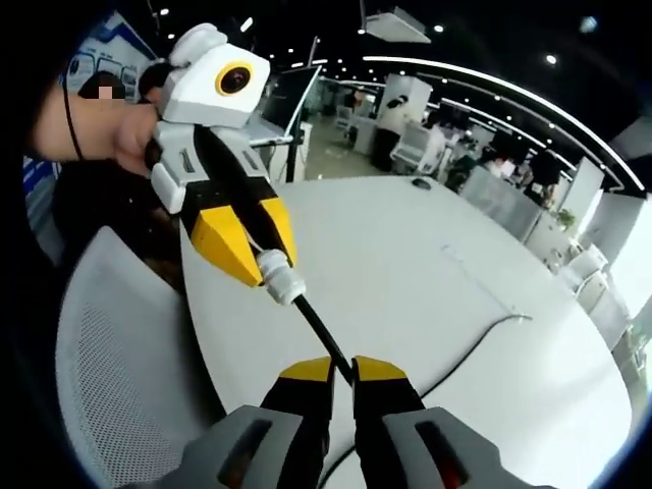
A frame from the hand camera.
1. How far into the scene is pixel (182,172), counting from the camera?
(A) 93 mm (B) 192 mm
A
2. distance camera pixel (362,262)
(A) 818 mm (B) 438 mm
B
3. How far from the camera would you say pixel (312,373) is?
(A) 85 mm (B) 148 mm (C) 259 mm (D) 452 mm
A
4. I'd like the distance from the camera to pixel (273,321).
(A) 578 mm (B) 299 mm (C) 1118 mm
B
